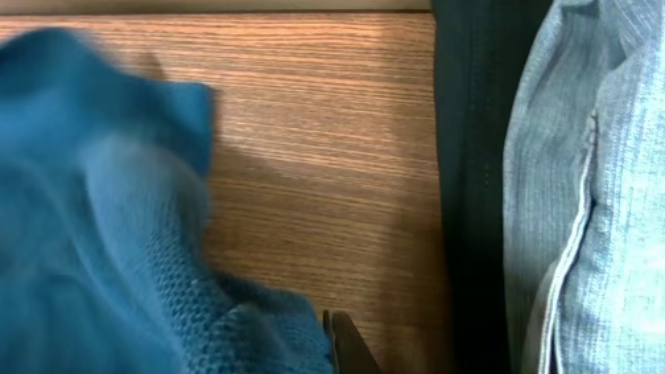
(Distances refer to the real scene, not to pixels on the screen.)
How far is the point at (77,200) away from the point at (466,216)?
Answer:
Just about 20.7 cm.
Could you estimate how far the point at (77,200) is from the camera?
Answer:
The depth is 23.5 cm.
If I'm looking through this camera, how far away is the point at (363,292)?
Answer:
I'd estimate 21.8 cm.
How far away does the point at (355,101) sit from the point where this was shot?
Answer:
It's roughly 23.7 cm from the lens.
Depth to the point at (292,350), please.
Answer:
Its depth is about 7.3 cm.
